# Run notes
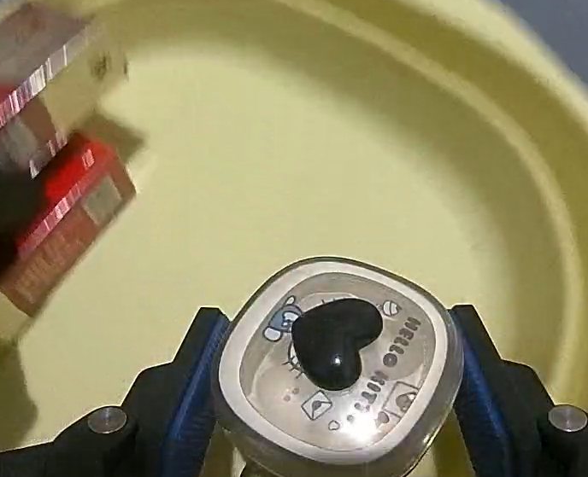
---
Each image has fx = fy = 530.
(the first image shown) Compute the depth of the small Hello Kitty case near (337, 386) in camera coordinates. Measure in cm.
approximately 9.0 centimetres
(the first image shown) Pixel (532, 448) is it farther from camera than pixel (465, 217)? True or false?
false
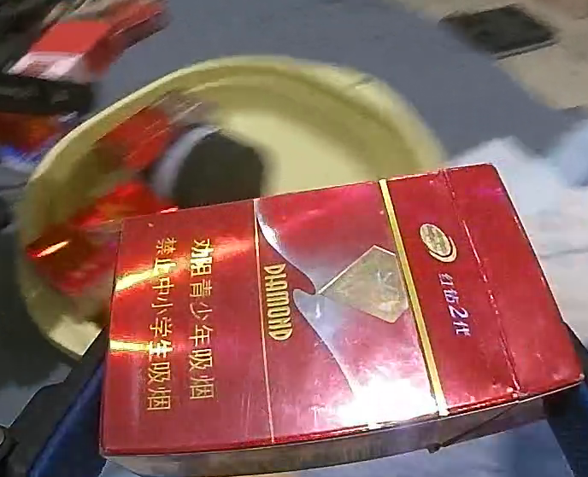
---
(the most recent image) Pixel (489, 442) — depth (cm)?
approximately 28.5 centimetres
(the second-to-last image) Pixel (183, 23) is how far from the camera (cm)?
approximately 21.5 centimetres
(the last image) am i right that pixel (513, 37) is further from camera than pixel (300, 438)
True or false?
true
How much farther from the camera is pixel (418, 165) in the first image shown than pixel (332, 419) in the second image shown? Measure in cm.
10.7 centimetres
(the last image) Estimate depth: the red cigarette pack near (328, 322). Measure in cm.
approximately 9.8 centimetres
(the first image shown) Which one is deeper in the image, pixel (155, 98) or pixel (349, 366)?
pixel (155, 98)
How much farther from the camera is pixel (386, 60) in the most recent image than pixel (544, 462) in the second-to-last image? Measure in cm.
47.8 centimetres
